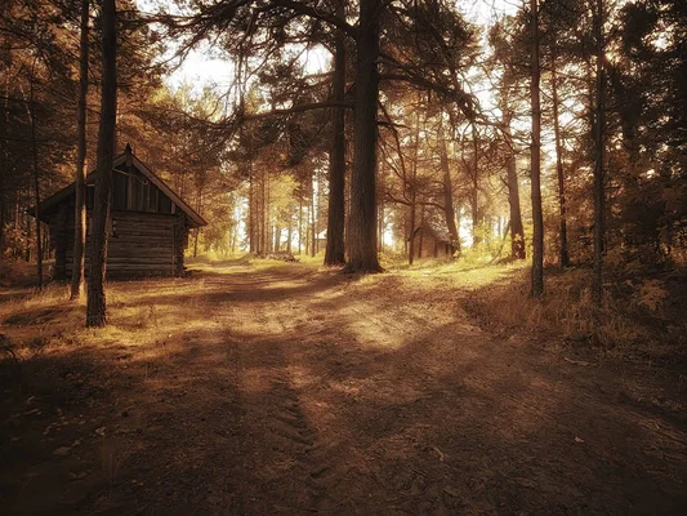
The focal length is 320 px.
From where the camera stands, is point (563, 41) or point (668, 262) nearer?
point (668, 262)

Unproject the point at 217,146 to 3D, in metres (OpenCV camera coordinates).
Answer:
(-4.56, -4.03, 11.54)

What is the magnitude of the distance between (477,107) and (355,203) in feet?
18.2

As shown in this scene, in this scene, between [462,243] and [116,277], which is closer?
[116,277]

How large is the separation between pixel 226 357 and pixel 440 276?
882 cm

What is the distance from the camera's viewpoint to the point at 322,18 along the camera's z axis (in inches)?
450

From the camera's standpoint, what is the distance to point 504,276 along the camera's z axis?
10729 mm

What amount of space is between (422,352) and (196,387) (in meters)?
3.39

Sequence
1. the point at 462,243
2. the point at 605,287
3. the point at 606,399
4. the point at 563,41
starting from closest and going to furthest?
the point at 606,399
the point at 605,287
the point at 563,41
the point at 462,243

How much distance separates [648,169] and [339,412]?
28.4 ft

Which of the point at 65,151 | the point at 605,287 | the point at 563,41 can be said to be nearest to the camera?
the point at 605,287

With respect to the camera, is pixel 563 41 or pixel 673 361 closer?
pixel 673 361

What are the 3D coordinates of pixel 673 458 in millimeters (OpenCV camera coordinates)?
(2850, 1731, 2710)

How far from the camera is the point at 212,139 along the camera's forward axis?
11.4 metres

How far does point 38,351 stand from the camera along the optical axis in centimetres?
501

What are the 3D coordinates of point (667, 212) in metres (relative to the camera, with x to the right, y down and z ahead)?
(6.58, -0.93, 6.39)

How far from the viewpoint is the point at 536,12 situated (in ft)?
24.5

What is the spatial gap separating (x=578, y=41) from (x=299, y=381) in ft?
49.9

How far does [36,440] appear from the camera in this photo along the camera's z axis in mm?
2836

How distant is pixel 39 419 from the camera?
10.4 ft

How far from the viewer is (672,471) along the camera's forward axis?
8.43ft

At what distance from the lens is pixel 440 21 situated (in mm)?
9885

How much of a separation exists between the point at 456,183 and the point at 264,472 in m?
26.2
